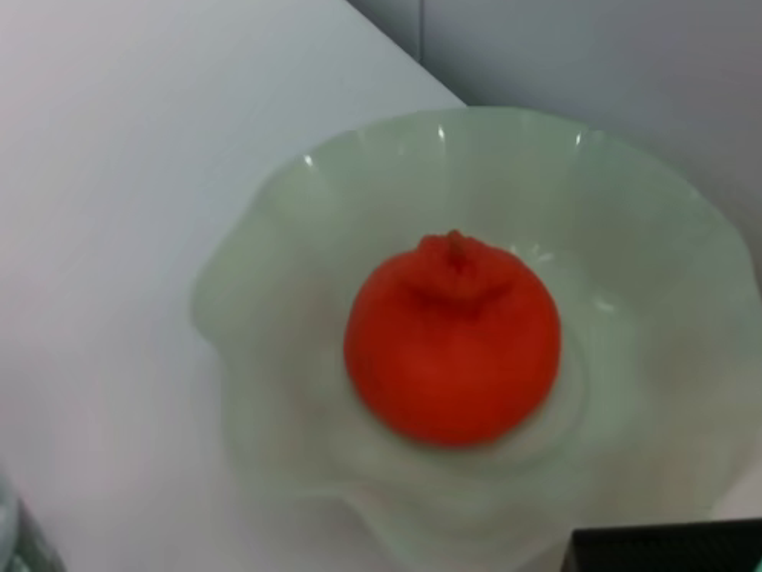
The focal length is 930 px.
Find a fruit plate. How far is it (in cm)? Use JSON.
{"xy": [663, 399], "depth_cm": 37.2}
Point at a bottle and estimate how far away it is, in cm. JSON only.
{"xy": [22, 548], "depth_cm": 25.7}
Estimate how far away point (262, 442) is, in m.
0.322
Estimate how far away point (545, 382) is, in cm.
35.8
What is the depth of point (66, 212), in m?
0.435
